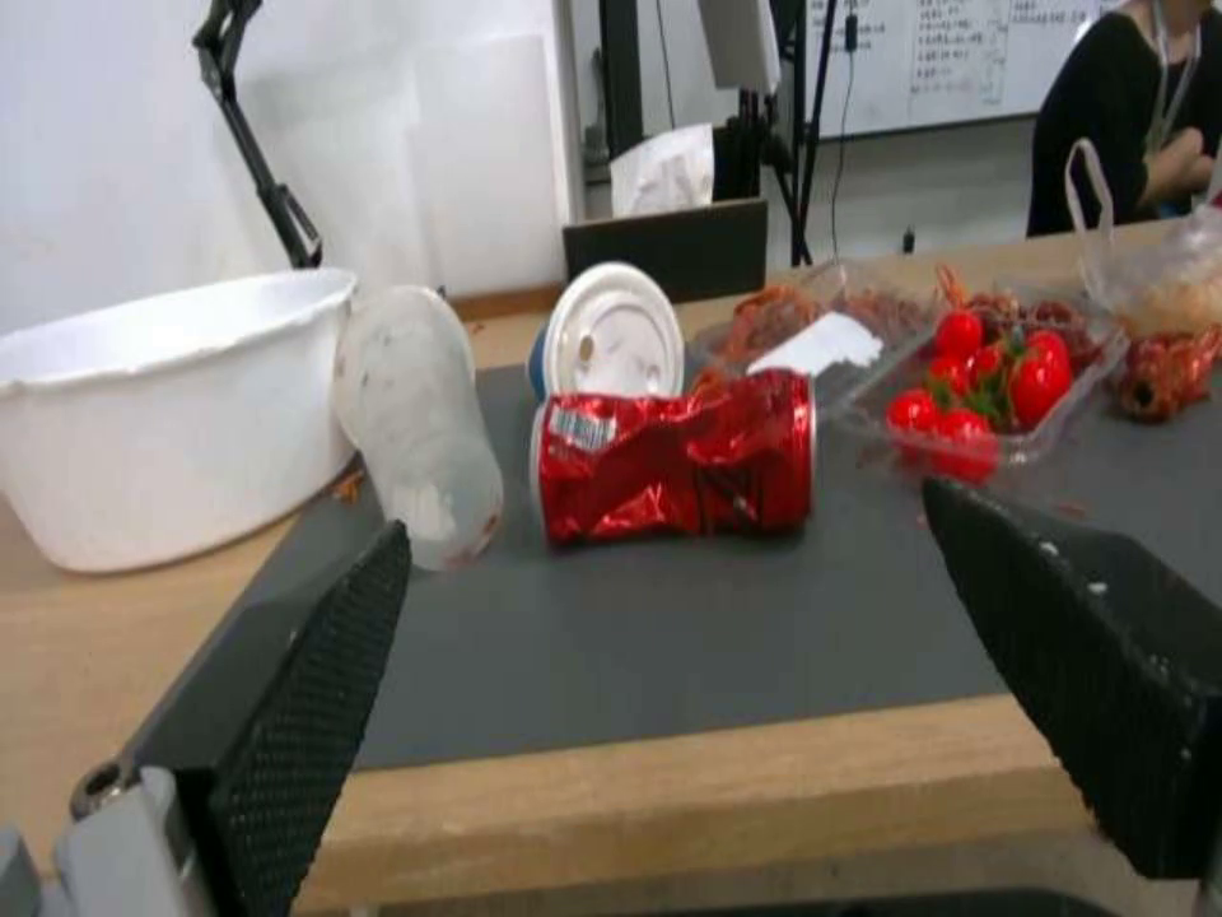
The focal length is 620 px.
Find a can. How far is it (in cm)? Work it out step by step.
Location: (675, 452)
Edge pixels: (539, 465), (811, 451)
Size in the image = √((811 − 539)² + (465 − 451)²) = 272 px
Actual size ≈ 12.4 cm
Depth = focal length × actual size / size in the image = 620 × 12.4 / 272 = 28.3 cm
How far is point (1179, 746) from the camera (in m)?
0.066
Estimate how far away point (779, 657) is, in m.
0.239
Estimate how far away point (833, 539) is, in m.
0.299
